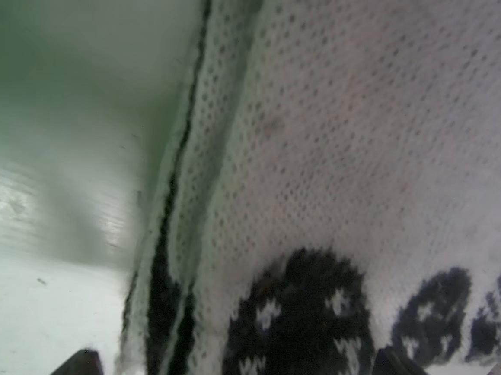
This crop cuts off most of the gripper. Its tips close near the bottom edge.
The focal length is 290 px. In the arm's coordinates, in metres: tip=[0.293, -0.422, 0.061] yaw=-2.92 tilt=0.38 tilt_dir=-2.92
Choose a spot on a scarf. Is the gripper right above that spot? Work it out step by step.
Scarf: at (368, 143)
Going straight down, the gripper lands at: (202, 268)
Gap right in the image: about 0.046 m
Gap up in the image: about 0.061 m
Image right, in the arm's axes = (cos(yaw), sin(yaw)) = (cos(-2.92), sin(-2.92)) = (-0.976, -0.220)
Image up, in the arm's axes = (-sin(yaw), cos(yaw)) = (0.220, -0.976)
Move = gap right * image right + gap up * image up = 0.046 * (-0.976, -0.220) + 0.061 * (0.220, -0.976) = (-0.031, -0.070) m
New position = tip + move = (0.293, -0.422) + (-0.031, -0.070) = (0.262, -0.492) m
Length of the move = sqrt((-0.031)^2 + (-0.070)^2) = 0.077 m
Lined up (within 0.02 m)? 0.077 >= 0.02, so no
